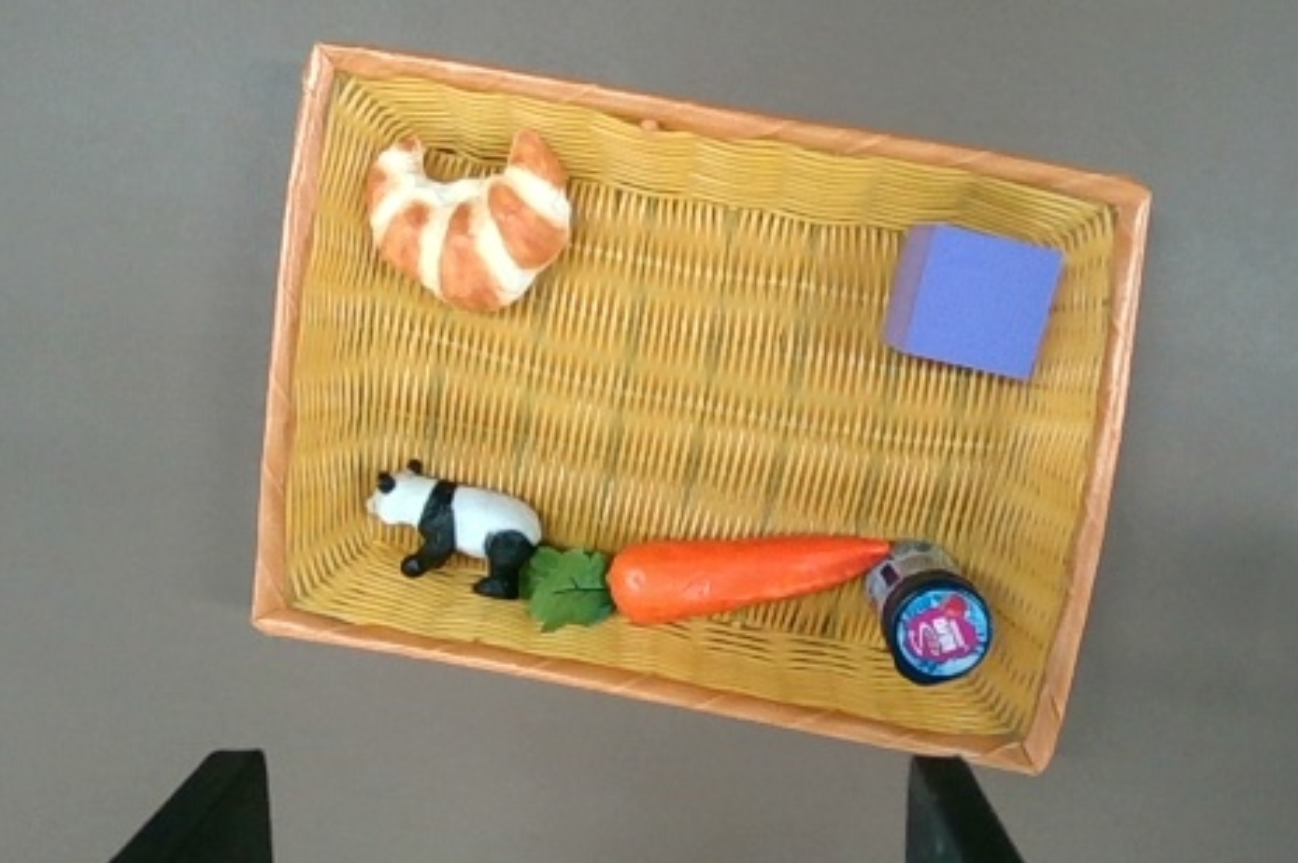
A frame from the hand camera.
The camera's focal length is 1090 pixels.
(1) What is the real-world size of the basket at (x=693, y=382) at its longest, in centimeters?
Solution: 40.1 centimeters
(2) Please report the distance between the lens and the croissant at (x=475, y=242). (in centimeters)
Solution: 51.9 centimeters
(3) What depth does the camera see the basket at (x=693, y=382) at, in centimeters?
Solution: 56.8 centimeters
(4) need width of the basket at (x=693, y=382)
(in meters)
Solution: 0.278 meters
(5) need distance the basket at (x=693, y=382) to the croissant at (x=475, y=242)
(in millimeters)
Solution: 134 millimeters
